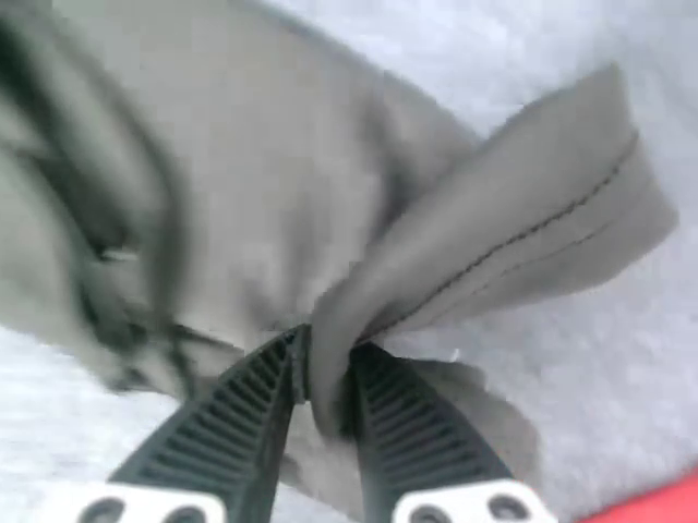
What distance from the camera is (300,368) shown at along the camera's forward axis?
0.119 meters

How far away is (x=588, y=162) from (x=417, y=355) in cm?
9.1

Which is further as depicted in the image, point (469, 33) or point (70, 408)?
point (70, 408)

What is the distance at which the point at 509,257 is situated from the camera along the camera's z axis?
0.161 m

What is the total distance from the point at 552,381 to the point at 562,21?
132 millimetres

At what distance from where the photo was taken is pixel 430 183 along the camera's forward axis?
15.3 centimetres

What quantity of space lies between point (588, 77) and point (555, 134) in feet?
0.074

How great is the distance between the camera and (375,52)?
0.498ft

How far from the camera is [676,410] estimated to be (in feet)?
0.673

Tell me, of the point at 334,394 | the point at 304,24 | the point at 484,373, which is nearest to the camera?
the point at 334,394

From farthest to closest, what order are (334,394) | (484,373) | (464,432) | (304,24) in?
(484,373) → (304,24) → (334,394) → (464,432)

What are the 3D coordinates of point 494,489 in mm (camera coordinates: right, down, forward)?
(21, 35, 76)

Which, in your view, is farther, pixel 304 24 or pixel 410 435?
pixel 304 24

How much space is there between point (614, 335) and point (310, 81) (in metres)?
0.147

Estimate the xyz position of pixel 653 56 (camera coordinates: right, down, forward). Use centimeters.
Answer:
(9.1, -6.4, 15.3)

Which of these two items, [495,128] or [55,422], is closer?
[495,128]

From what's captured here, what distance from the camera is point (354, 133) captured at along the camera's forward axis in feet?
0.477

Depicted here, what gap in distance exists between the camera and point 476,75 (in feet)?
0.508

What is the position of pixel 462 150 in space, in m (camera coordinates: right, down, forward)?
(0.032, -0.035, 0.153)

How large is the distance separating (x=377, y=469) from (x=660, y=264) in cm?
14.6

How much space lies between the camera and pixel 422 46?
15.1 cm

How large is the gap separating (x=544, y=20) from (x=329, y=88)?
6.9 centimetres

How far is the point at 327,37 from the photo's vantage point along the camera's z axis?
0.150 m
